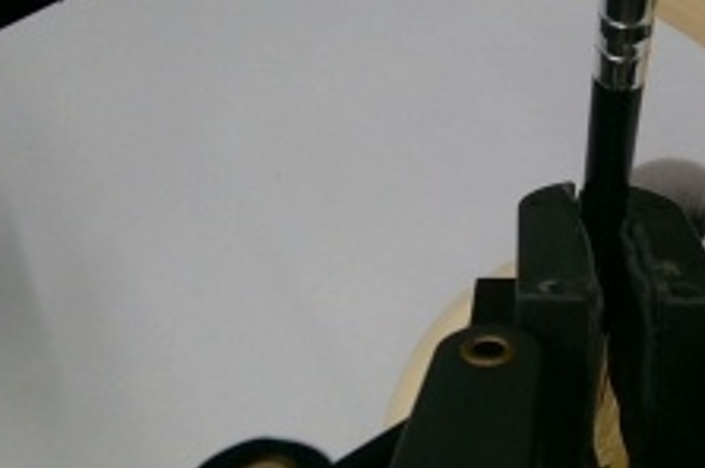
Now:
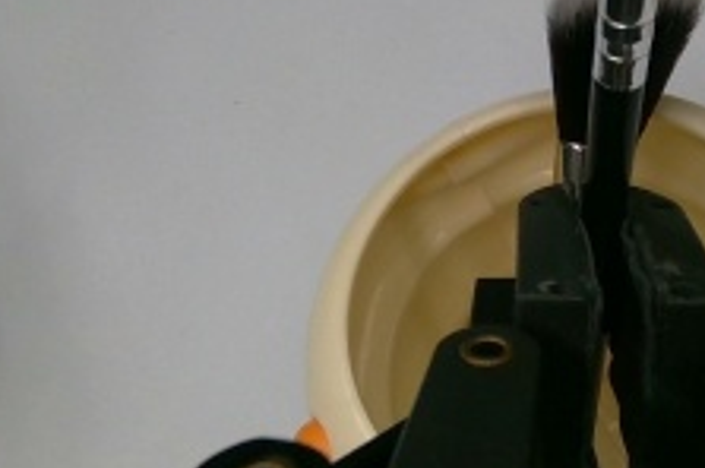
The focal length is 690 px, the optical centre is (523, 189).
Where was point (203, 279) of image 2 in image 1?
[249, 342]
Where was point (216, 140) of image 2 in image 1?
[262, 208]
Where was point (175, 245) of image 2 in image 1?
[223, 306]
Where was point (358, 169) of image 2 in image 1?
[394, 247]
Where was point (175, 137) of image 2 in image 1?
[223, 201]
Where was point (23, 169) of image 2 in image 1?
[79, 220]
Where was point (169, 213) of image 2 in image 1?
[217, 275]
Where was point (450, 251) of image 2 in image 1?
hidden
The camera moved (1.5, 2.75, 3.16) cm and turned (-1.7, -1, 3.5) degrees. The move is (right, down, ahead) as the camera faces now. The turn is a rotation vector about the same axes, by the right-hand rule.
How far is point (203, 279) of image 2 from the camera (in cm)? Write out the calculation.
Same point in image 1: (249, 342)
Lens distortion: small
Without the rotation = (249, 342) rotated by (1.7, 1, -3.5) degrees = (274, 336)
Parallax in x = 274 - 203 = 71 px
Pixels from centre = 274 - 523 = -249 px
Depth = (focal length * move right - pixels from centre * move ahead) / parallax = (690 * 1.5 - (-249) * 3.16) / 71 = (1035 - (-786.84)) / 71 = 1821.84 / 71 = 25.7 cm
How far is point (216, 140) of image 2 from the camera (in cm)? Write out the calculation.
Same point in image 1: (262, 208)
Lens distortion: small
Without the rotation = (262, 208) rotated by (1.7, 1, -3.5) degrees = (277, 203)
Parallax in y = 203 - 140 = 63 px
Pixels from centre = 203 - 189 = 14 px
Depth = (focal length * move down - pixels from centre * move ahead) / parallax = (690 * 2.75 - 14 * 3.16) / 63 = (1897.5 - 44.24) / 63 = 1853.26 / 63 = 29.4 cm
